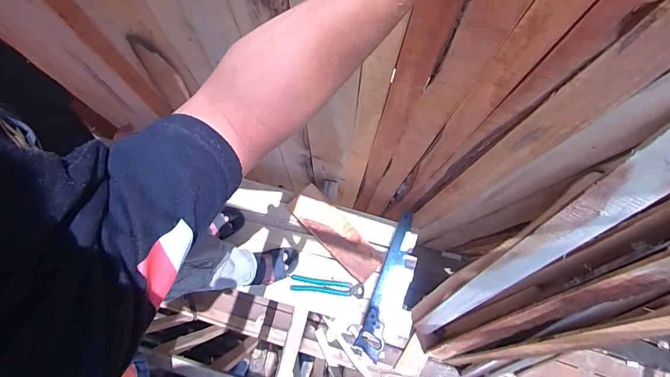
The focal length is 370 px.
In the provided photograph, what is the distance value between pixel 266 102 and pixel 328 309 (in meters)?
1.080

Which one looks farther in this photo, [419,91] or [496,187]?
[496,187]

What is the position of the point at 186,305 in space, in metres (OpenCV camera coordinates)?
(-0.809, 0.637, 2.019)

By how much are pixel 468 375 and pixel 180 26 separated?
1.972m

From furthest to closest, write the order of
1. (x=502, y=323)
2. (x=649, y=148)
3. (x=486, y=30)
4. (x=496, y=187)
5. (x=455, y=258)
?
(x=455, y=258), (x=502, y=323), (x=496, y=187), (x=649, y=148), (x=486, y=30)

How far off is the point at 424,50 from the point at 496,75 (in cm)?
12.1

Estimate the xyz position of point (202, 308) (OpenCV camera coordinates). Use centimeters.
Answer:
(-71.8, 65.4, 201.2)

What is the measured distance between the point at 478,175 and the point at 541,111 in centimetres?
34.6

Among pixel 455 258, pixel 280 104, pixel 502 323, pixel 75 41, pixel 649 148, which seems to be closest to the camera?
pixel 280 104

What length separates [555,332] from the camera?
3.711 feet

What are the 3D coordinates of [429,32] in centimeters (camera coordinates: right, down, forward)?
(13.6, -22.4, 53.1)

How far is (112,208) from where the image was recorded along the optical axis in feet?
0.782

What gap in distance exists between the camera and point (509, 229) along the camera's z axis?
4.425 ft

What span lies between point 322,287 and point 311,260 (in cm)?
9.7

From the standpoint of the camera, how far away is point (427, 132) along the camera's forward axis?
2.680 ft

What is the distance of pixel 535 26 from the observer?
467 millimetres

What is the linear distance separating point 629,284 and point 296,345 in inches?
37.62

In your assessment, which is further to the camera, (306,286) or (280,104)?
(306,286)

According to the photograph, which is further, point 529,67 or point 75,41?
point 75,41

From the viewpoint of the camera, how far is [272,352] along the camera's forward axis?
2.205 metres

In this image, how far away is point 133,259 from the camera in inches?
9.27

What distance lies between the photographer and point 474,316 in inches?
62.74

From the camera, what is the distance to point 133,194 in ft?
0.793
